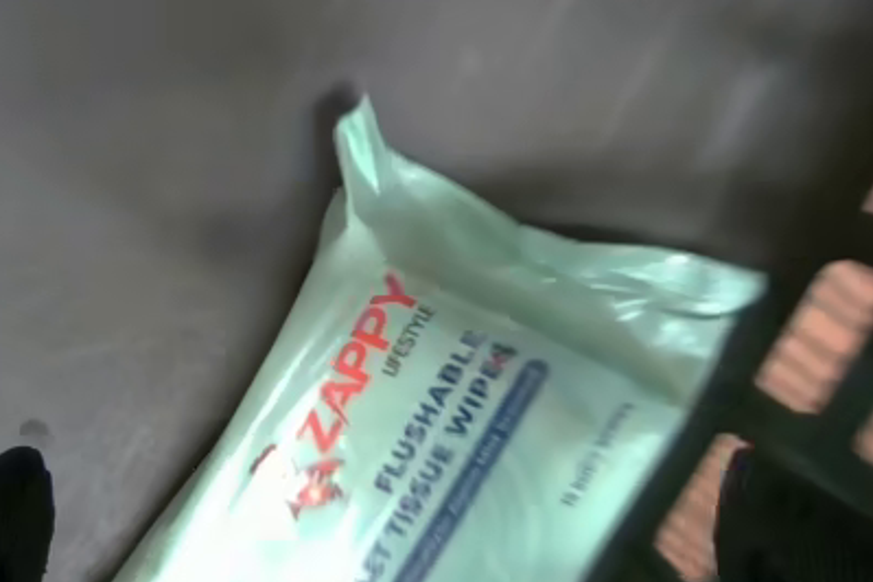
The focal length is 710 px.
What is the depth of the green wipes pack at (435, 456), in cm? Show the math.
True size ≈ 7.2 cm
Edges: (262, 369), (606, 542)
Size in the image = √((606 - 262)² + (542 - 369)²) = 385 px
Distance from the camera = focal length × true size / size in the image = 710 × 7.2 / 385 = 13.3 cm
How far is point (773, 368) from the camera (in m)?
0.124
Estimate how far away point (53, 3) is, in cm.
12.7
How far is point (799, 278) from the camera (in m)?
0.127
